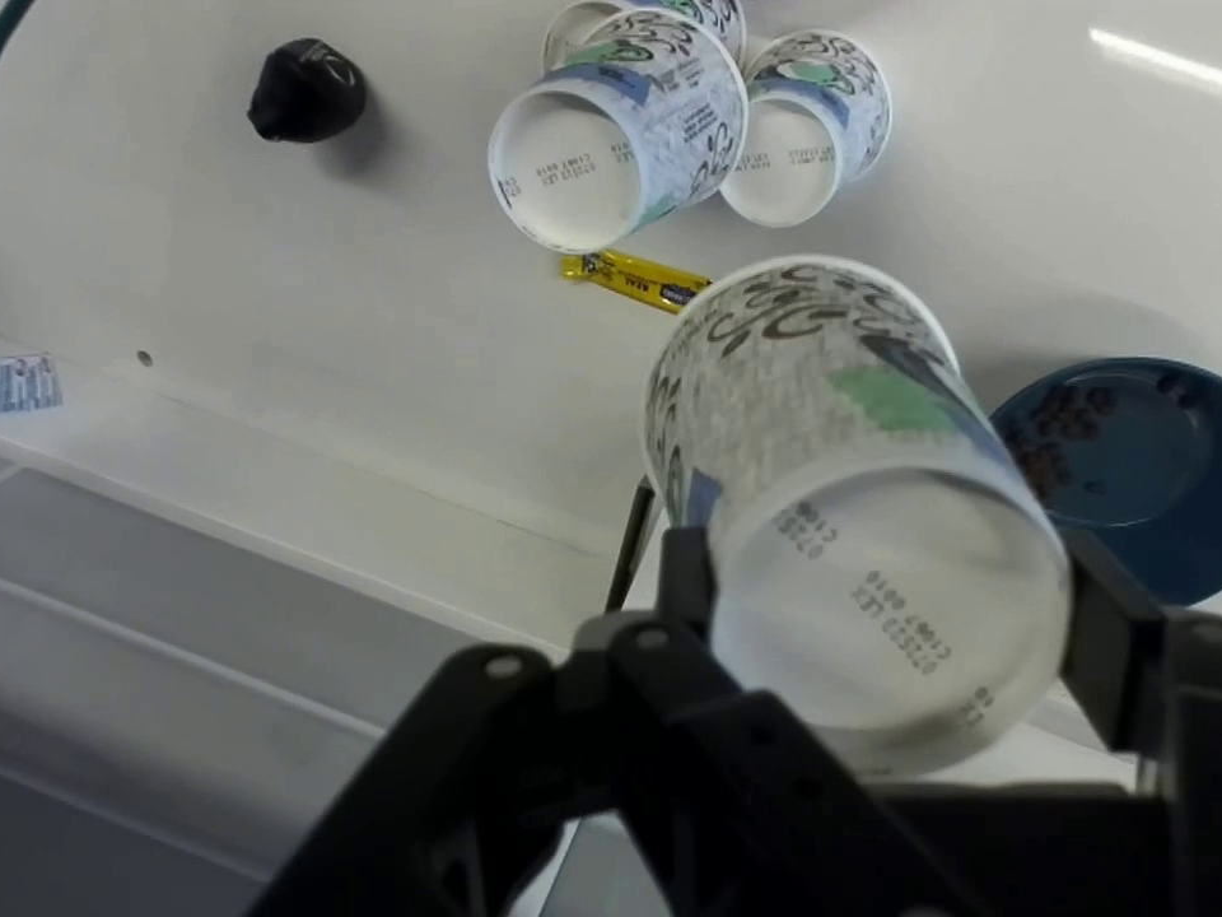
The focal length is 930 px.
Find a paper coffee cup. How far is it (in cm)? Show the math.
Location: (618, 138)
Edge pixels: (560, 66), (681, 207)
Size in pixels = sqrt((681 - 560)**2 + (207 - 66)**2) = 186 px
Actual size ~ 7.0 cm
Distance from the camera = focal length * actual size / size in pixels = 930 * 7.0 / 186 = 35.0 cm
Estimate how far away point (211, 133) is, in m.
0.629
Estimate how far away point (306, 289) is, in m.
0.675
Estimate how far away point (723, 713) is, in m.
0.100
